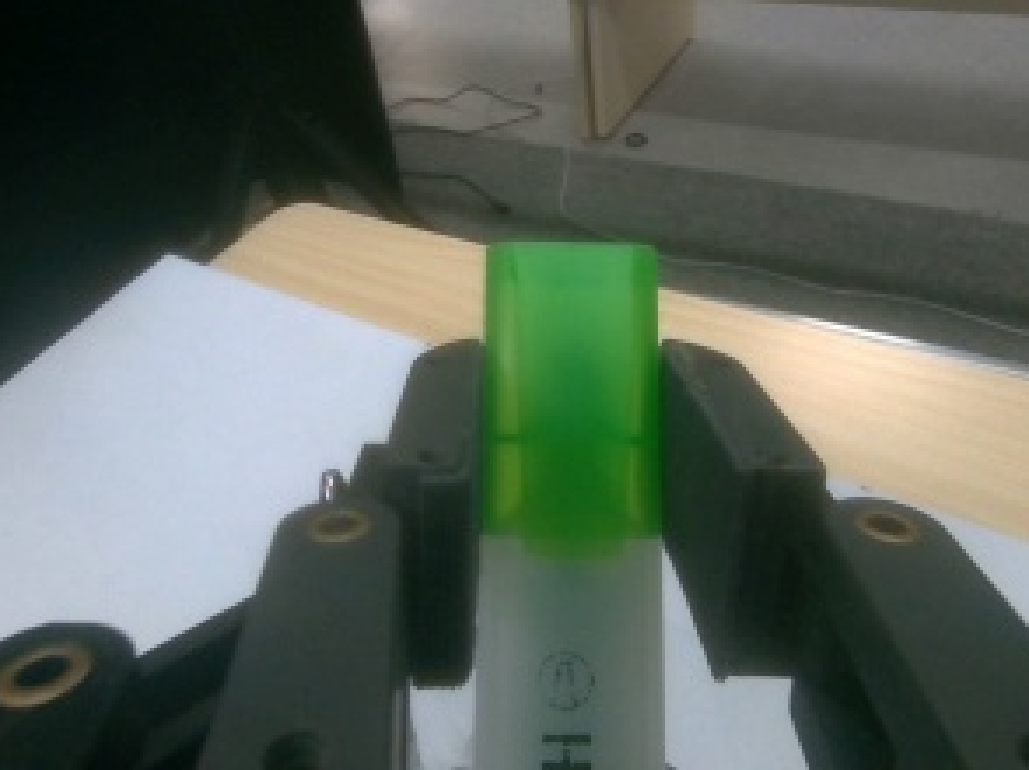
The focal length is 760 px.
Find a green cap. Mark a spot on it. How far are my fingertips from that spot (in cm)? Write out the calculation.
Where the fingertips would meet: pixel (563, 394), depth ≈ 11.2 cm
Green cap: pixel (572, 292), depth ≈ 8.7 cm
Forward = object depth − fingertip depth = 8.7 − 11.2 = -2.5 cm
Right of the fingertips ≈ -0.1 cm
Down from the fingertips ≈ -1.3 cm
Straight-line distance = √(forward² + right² + down²) = √((-2.5)² + (-0.1)² + (-1.3)²) = 2.8 cm
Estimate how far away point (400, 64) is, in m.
2.178
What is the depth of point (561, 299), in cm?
8.7
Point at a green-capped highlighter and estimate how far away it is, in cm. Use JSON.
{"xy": [568, 575], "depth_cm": 8.5}
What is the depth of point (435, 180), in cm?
191.0
